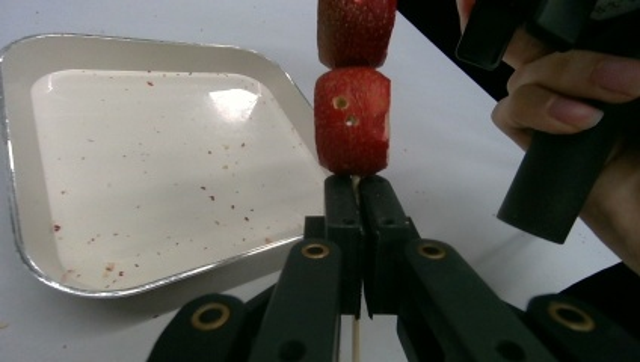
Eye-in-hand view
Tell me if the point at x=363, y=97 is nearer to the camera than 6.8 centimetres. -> Nope
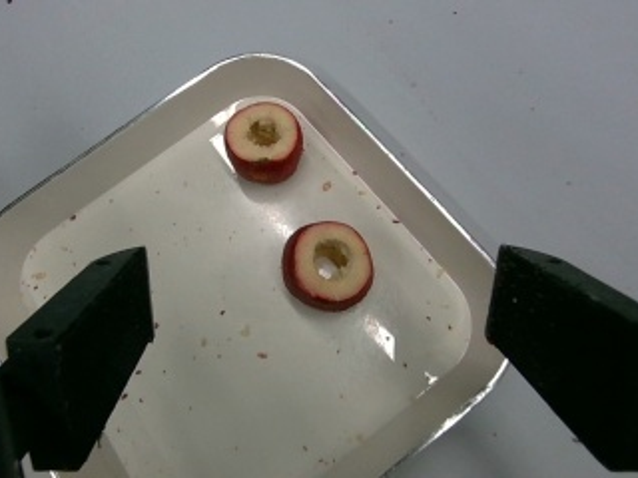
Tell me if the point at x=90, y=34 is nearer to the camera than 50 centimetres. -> Yep
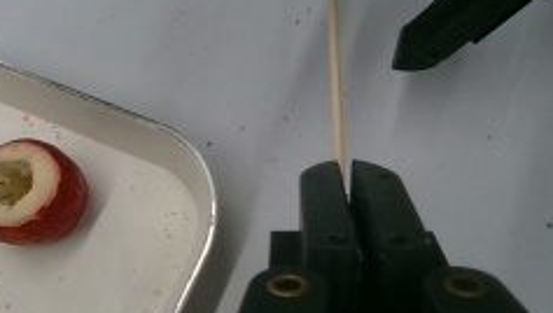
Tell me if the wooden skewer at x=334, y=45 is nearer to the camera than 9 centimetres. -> Nope
